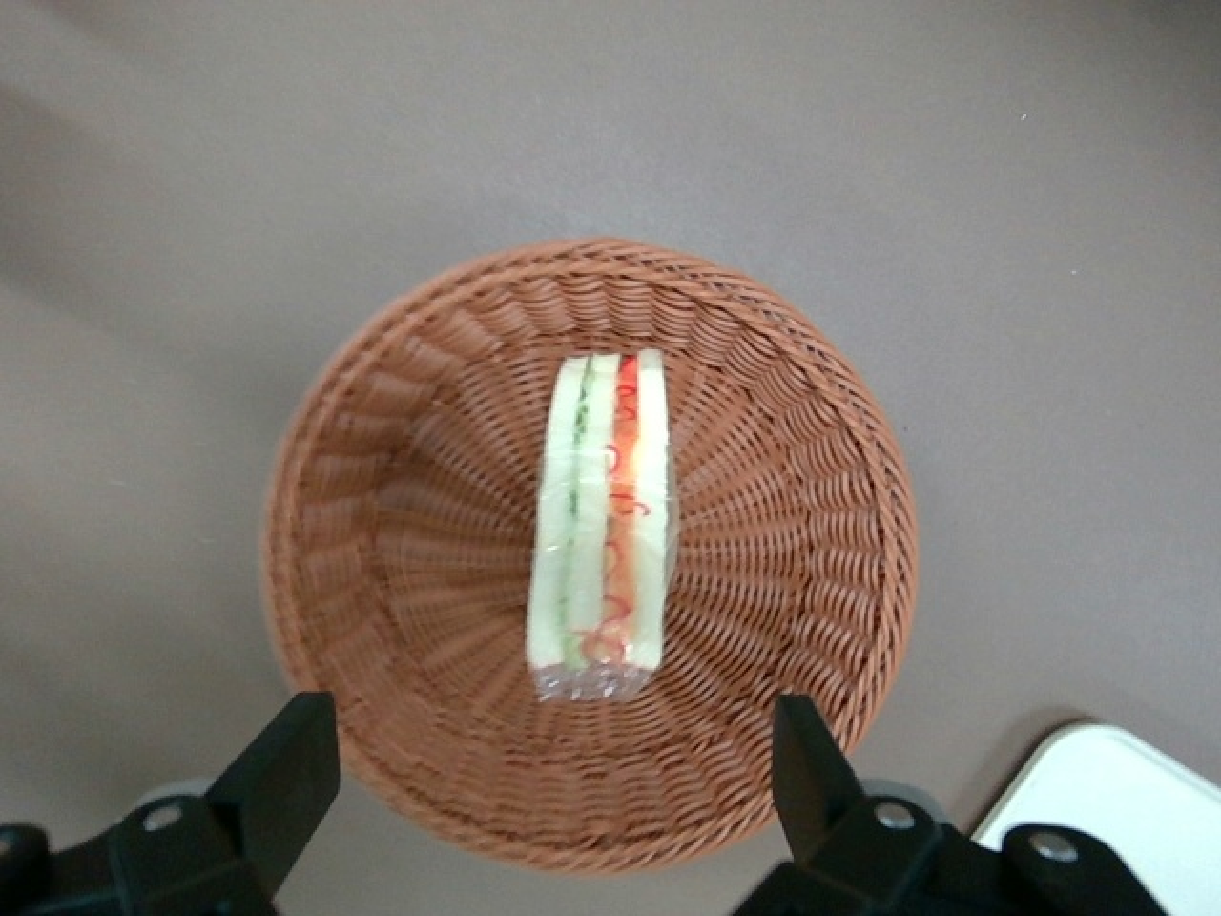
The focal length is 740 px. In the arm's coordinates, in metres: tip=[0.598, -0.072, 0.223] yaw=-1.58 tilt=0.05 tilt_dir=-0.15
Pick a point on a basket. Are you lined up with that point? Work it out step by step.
Basket: at (393, 552)
Where the gripper would land: (578, 580)
Gap right in the picture ~ -0.097 m
Gap up in the picture ~ -0.013 m (as if seen from straight overhead; perspective puts the point's pixel above the landing spot)
Picture right, in the arm's axes = (cos(yaw), sin(yaw)) = (cos(-1.58), sin(-1.58)) = (-0.009, -1.000)
Picture up, in the arm's axes = (-sin(yaw), cos(yaw)) = (1.000, -0.009)
Move = gap right * picture right + gap up * picture up = -0.097 * (-0.009, -1.000) + (-0.013) * (1.000, -0.009) = (-0.012, 0.097) m
New position = tip + move = (0.598, -0.072) + (-0.012, 0.097) = (0.586, 0.025) m
Distance to move = sqrt((-0.012)**2 + 0.097**2) = 0.098 m
Lined up (within 0.02 m)? 0.098 >= 0.02, so no
